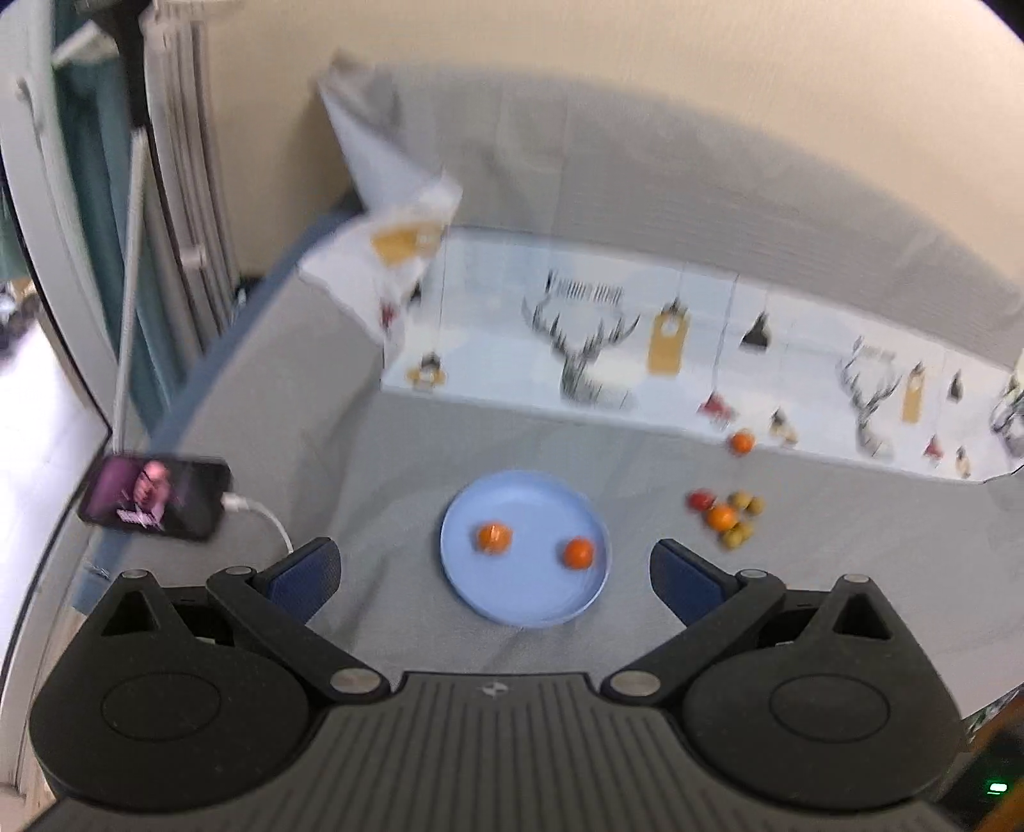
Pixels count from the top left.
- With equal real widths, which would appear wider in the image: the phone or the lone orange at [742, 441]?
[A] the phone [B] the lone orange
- [A] the phone
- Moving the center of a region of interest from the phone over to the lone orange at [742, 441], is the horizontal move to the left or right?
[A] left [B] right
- [B] right
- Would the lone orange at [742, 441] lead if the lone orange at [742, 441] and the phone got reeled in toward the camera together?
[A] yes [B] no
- [B] no
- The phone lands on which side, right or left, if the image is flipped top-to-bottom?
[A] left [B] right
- [A] left
